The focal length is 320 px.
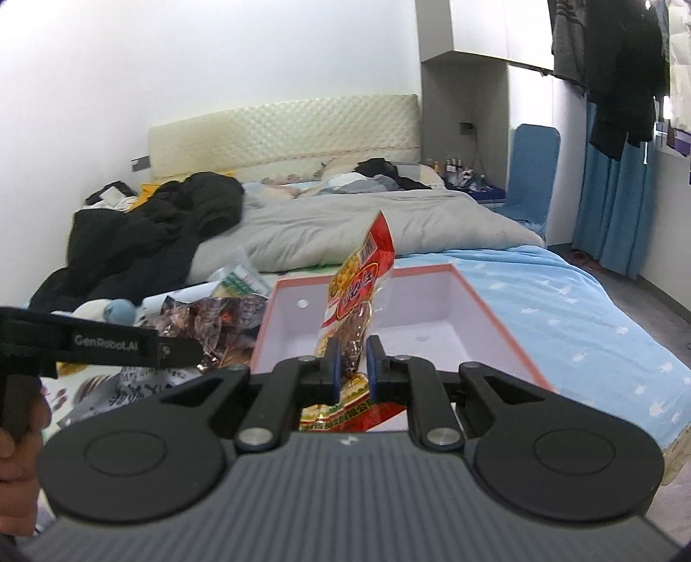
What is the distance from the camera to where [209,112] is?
180.4 cm

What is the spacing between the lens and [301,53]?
1.73 m

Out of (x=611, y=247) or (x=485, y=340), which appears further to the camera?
(x=611, y=247)

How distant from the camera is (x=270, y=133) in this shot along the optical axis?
72.68 inches

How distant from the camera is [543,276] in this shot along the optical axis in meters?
0.70

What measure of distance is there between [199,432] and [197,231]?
88.0 cm

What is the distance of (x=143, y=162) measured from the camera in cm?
184.9

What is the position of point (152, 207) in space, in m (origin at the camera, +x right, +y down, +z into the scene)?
(-0.620, -0.191, 0.855)

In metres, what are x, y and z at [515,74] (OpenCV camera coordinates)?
(0.963, -1.129, 1.433)

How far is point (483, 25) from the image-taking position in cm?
128.7

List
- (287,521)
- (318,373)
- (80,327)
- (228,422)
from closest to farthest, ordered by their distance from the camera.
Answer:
(287,521) → (228,422) → (318,373) → (80,327)

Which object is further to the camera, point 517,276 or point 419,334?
point 517,276

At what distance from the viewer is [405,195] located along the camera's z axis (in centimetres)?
118.8

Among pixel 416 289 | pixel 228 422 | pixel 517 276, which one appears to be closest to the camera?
pixel 228 422

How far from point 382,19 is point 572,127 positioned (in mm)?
1472

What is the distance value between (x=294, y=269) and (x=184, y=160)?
1.54 m

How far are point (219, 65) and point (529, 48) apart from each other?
6.434 ft

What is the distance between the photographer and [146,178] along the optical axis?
189.2 centimetres

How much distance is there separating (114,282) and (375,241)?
2.538 ft

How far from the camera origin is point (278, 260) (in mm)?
813

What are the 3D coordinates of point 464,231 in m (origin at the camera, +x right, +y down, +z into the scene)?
(0.316, -0.103, 0.846)

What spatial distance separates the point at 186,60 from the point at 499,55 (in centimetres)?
197.6

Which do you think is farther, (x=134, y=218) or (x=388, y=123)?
(x=388, y=123)
